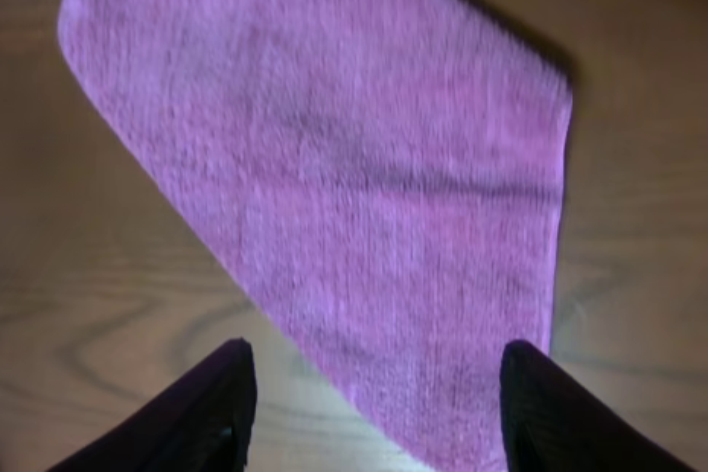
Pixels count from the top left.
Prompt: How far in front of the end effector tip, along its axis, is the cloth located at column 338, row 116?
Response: Something like 19.2 cm.

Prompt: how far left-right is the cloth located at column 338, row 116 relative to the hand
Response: 2.0 cm to the left, approximately.

